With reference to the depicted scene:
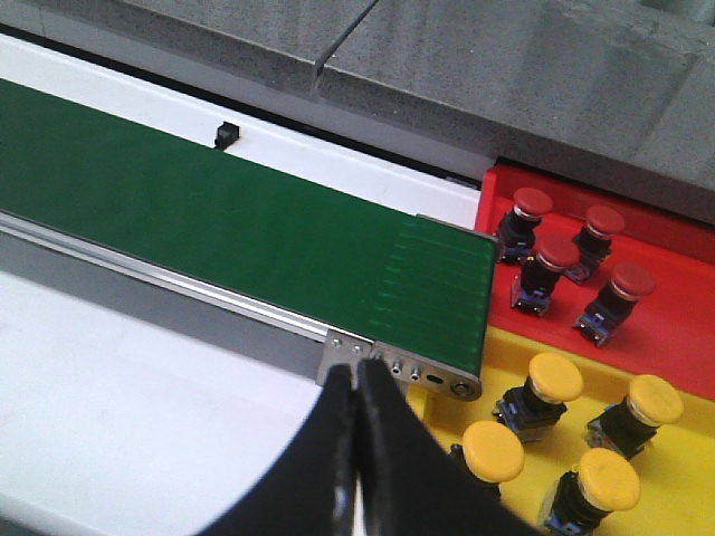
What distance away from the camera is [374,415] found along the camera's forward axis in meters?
0.092

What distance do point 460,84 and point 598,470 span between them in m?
0.447

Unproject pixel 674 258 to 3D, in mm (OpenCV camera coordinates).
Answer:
(361, 4, 626)

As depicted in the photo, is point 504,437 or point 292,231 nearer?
point 504,437

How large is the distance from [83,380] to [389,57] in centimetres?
47.6

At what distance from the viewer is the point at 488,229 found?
1.896 feet

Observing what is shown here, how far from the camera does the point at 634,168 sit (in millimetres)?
577

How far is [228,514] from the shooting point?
0.066 metres

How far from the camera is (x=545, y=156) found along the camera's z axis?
23.58 inches

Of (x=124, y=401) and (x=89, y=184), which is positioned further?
(x=89, y=184)

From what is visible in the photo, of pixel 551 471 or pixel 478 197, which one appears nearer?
pixel 551 471

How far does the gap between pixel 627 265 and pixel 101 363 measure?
435 millimetres

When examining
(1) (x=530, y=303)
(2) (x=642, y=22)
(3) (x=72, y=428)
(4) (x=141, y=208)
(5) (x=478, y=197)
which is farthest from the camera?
(2) (x=642, y=22)

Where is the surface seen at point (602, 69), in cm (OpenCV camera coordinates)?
(33.6, -25.1, 75.0)

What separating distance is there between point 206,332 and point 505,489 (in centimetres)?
25.6

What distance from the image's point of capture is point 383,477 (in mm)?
75

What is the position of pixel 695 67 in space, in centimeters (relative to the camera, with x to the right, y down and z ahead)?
(50.9, -28.0, 82.7)

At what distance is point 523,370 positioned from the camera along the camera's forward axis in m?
0.467

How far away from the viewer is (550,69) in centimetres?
71.9

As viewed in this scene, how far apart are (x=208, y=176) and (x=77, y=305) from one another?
14.8cm

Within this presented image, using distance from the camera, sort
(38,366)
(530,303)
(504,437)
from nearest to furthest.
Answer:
(504,437), (38,366), (530,303)

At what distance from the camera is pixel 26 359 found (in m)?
0.404

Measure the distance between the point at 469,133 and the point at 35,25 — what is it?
0.563 metres
